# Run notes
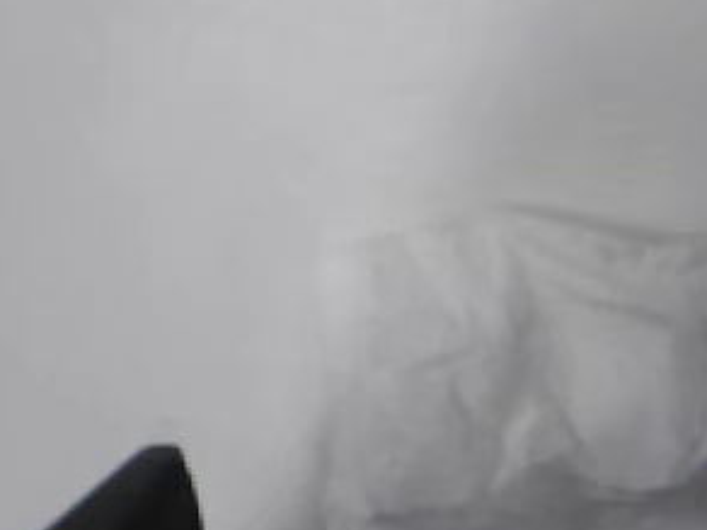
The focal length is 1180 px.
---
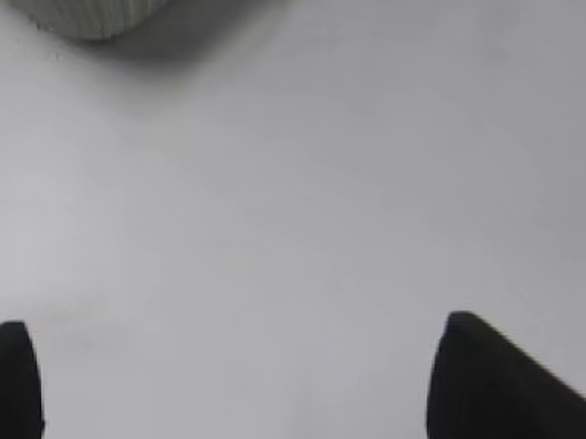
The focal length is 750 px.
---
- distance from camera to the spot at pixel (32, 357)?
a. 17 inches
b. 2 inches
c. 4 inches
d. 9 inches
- c
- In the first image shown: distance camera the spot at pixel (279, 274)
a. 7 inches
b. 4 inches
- a
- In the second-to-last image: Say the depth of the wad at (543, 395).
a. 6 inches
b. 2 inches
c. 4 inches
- a
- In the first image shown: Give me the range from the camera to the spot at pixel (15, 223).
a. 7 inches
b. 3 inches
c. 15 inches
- a
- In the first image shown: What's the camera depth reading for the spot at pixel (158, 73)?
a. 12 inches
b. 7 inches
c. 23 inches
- b
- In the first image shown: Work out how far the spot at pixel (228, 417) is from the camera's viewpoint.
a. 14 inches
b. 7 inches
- b
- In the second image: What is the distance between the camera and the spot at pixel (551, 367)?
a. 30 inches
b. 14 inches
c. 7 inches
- b
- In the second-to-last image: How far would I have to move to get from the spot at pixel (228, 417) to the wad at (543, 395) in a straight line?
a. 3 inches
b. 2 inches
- b
